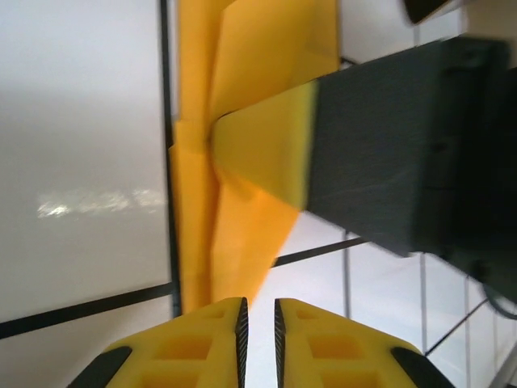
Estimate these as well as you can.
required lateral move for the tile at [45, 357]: left
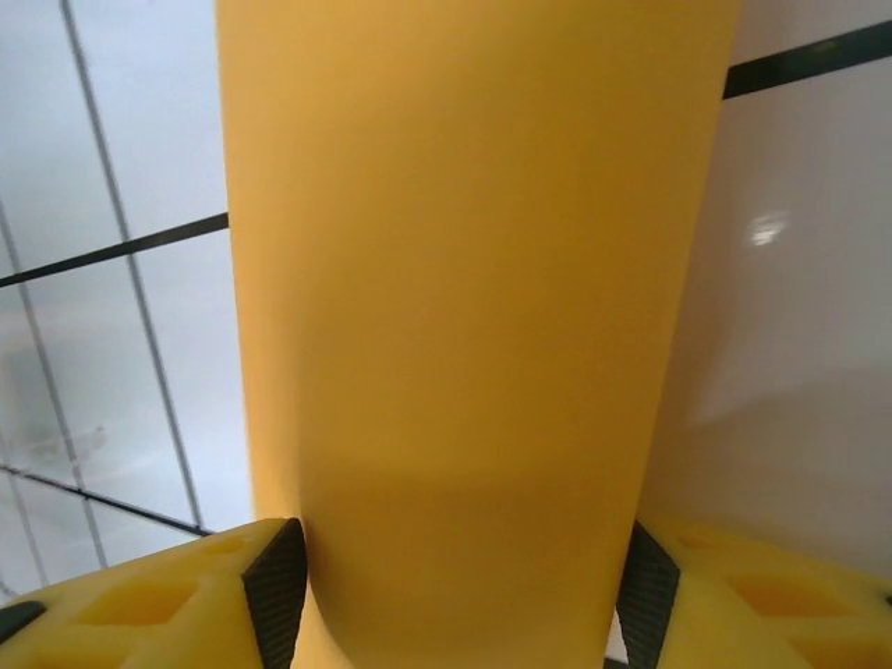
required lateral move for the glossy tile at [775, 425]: right
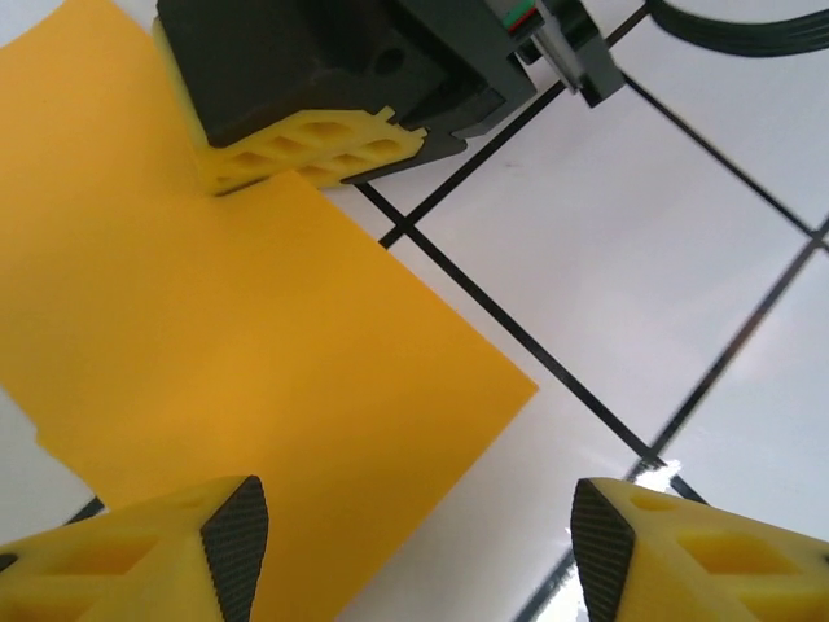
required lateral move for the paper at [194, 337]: left
